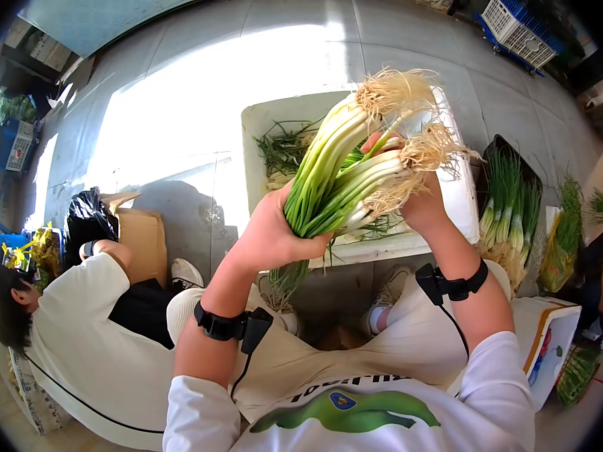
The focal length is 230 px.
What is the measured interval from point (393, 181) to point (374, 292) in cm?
66.4

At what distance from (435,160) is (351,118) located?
6.9 cm

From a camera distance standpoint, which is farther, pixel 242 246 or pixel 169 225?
pixel 169 225

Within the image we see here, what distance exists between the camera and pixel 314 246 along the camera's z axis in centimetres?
23.7

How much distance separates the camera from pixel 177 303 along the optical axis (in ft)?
1.197

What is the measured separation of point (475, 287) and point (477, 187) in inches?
29.24

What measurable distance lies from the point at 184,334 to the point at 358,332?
2.086ft

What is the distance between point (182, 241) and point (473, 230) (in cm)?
96.9

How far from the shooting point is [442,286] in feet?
0.962

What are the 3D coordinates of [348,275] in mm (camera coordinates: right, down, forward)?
(163, 170, 783)

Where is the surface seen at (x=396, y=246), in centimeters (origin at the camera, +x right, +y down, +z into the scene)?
(20.8, 4.5, 47.6)

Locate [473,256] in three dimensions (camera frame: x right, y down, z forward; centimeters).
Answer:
(22.1, 3.7, 23.6)

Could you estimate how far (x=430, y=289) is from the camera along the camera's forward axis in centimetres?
31.4

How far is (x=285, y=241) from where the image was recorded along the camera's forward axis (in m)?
0.234

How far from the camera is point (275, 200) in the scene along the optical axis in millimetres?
242

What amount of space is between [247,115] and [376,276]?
0.654 metres

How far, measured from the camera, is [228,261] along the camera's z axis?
0.862 feet

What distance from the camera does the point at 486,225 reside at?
606mm

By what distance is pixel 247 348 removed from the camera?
294 mm
